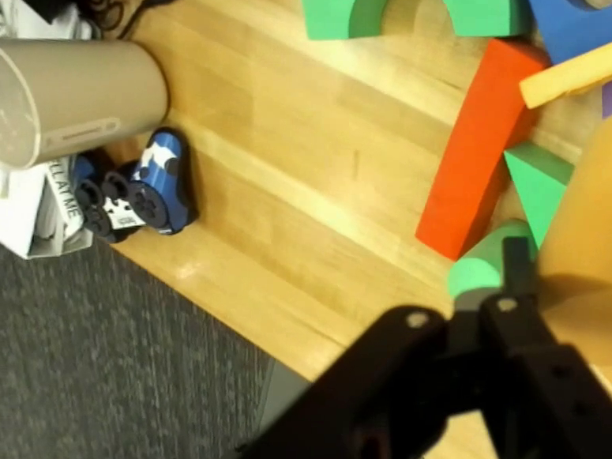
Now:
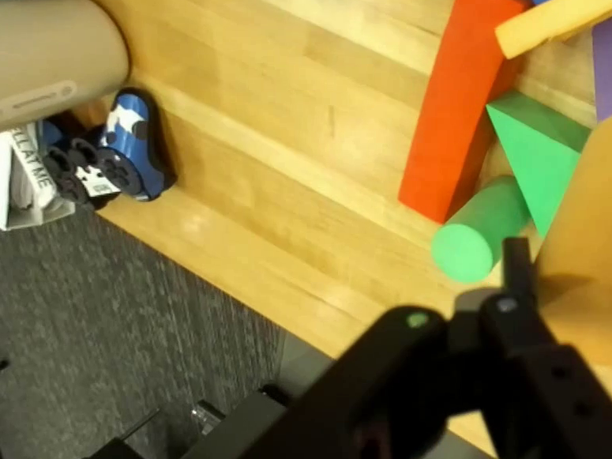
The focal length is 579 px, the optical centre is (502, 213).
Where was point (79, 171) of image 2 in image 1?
[107, 204]
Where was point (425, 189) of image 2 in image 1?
[440, 228]
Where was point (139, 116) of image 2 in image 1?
[172, 153]
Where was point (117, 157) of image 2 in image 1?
[147, 191]
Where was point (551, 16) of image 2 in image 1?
[568, 74]
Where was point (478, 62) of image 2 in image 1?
[499, 113]
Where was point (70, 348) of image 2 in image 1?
[41, 398]
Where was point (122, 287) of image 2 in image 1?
[104, 336]
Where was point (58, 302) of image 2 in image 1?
[34, 349]
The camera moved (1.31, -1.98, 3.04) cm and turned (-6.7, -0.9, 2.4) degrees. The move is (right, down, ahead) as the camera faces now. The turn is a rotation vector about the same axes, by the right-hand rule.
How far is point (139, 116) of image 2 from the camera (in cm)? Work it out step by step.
Same point in image 1: (172, 153)
Lens distortion: small
Without the rotation = (172, 153) rotated by (6.7, 0.9, -2.4) degrees = (175, 98)
Parallax in x = 175 − 139 = 36 px
Pixels from centre = 175 − 502 = -327 px
Depth = (focal length × move right − pixels from centre × move ahead) ÷ parallax = (579 × 1.31 − (-327) × 3.04) ÷ 36 = (758.49 − (-994.08)) ÷ 36 = 1752.57 ÷ 36 = 48.7 cm
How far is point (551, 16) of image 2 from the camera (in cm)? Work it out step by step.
Same point in image 1: (568, 74)
Lens distortion: small
Without the rotation = (568, 74) rotated by (6.7, 0.9, -2.4) degrees = (572, -3)
Parallax in x = 572 − 551 = 21 px
Pixels from centre = 572 − 502 = 70 px
Depth = (focal length × move right − pixels from centre × move ahead) ÷ parallax = (579 × 1.31 − 70 × 3.04) ÷ 21 = (758.49 − 212.8) ÷ 21 = 545.69 ÷ 21 = 26.0 cm
